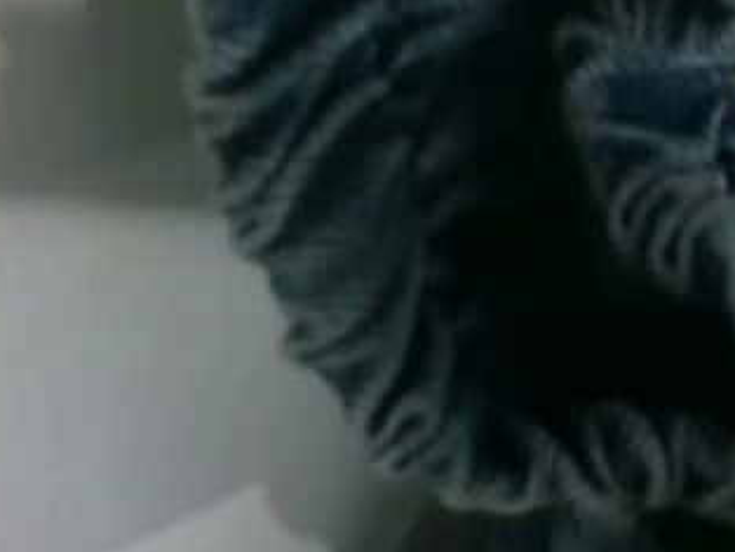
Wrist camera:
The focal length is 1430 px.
Operator: depth of pixel (144, 36)
Use mm. Just the number.
Robot: 101
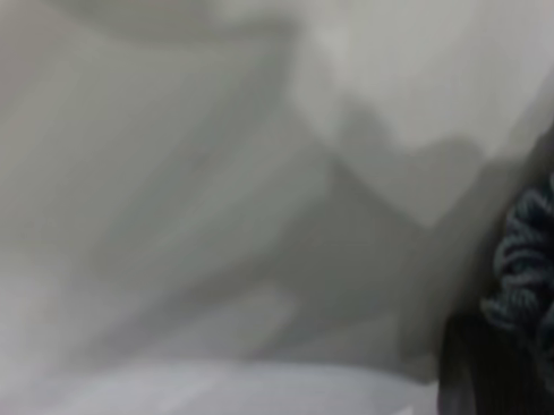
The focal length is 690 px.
Operator: depth of pixel (122, 285)
Use mm. Just the number.
Robot: 98
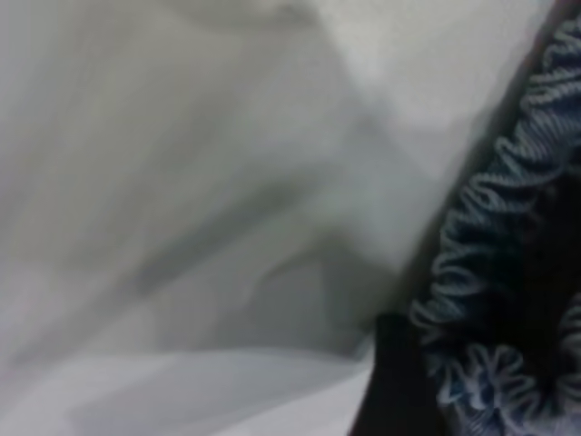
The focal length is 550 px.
Operator: depth of pixel (528, 378)
Use mm. Just the number.
Robot: 121
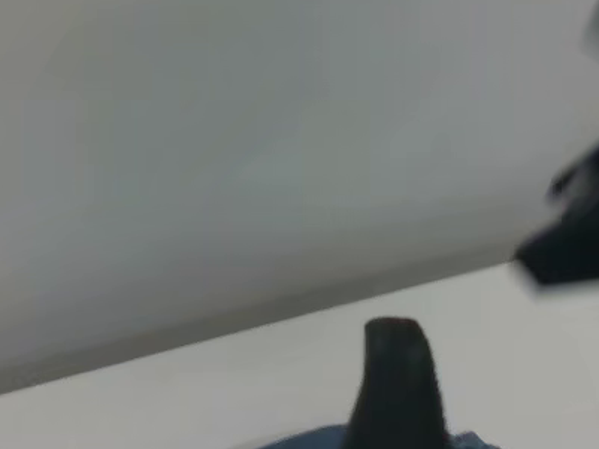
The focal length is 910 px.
Operator: depth of pixel (392, 306)
Use mm. Just the number.
Robot: 804
